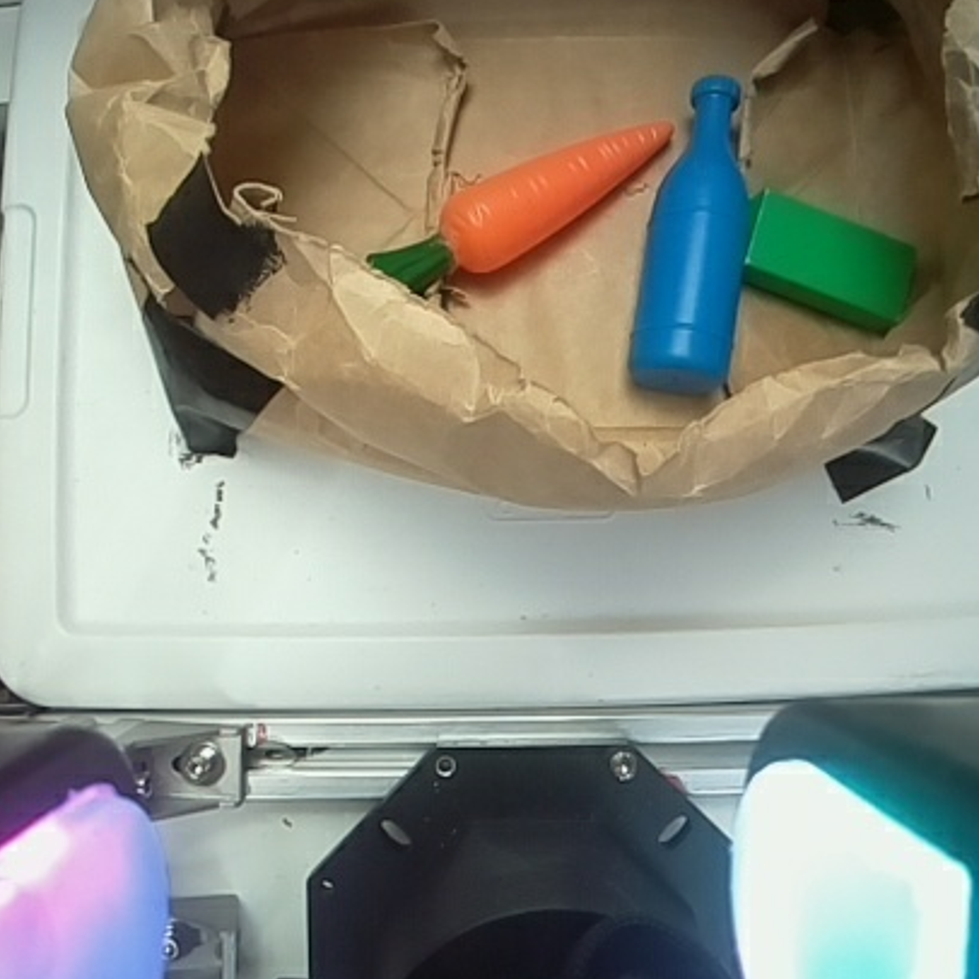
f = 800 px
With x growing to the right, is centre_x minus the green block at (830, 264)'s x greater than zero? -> No
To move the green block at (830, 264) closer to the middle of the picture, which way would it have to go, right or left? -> Left
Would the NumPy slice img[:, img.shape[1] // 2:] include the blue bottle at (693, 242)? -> Yes
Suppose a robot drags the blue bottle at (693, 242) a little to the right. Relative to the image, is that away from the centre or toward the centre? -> Away from the centre
